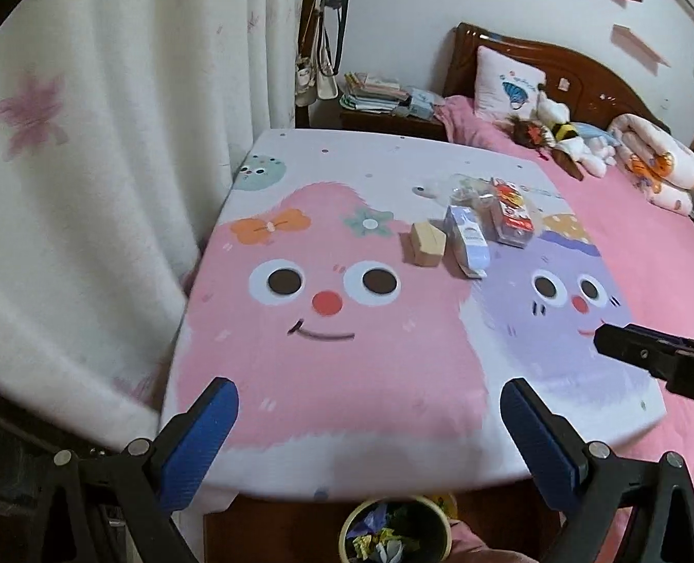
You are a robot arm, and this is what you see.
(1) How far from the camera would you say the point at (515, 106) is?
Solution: 43.4 inches
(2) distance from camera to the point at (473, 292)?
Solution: 14.9 inches
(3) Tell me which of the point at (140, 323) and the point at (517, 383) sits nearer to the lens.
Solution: the point at (517, 383)
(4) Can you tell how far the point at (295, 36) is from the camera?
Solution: 33.3 inches
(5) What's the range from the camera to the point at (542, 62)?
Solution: 42.8 inches
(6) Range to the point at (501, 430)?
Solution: 10.6 inches
